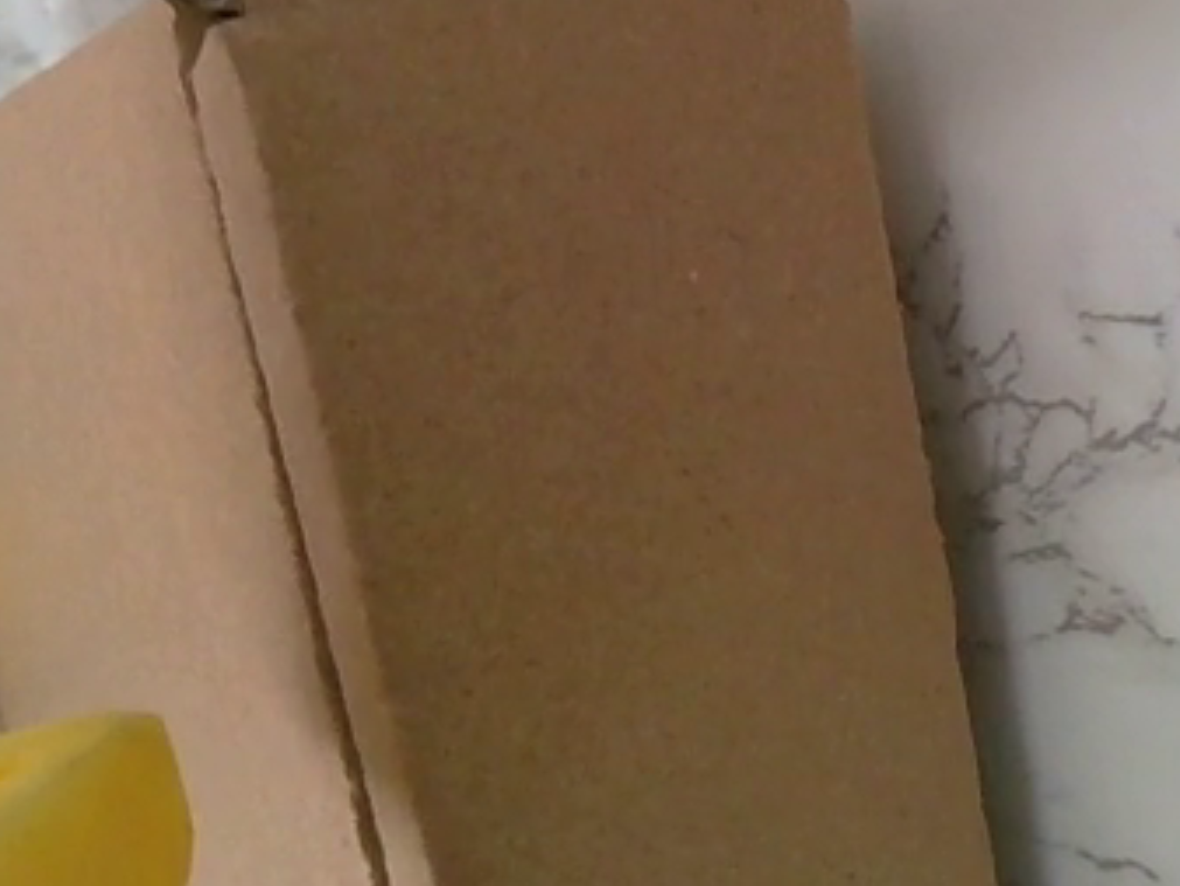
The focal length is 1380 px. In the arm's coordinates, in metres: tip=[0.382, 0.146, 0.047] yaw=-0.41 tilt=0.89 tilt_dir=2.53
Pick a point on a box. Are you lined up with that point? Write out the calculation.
Box: at (411, 355)
Going straight down, the gripper lands at: (1123, 612)
Offset right in the picture ≈ -0.015 m
Offset up in the picture ≈ 0.030 m
Picture right, in the arm's axes = (cos(yaw), sin(yaw)) = (cos(-0.41), sin(-0.41)) = (0.917, -0.399)
Picture up, in the arm's axes = (-sin(yaw), cos(yaw)) = (0.399, 0.917)
Move = offset right * picture right + offset up * picture up = -0.015 * (0.917, -0.399) + 0.030 * (0.399, 0.917) = (-0.002, 0.033) m
Target = tip + move = (0.382, 0.146) + (-0.002, 0.033) = (0.380, 0.179) m
Distance to move = sqrt((-0.002)^2 + 0.033^2) = 0.033 m
Lined up (within 0.02 m)? 0.033 >= 0.02, so no
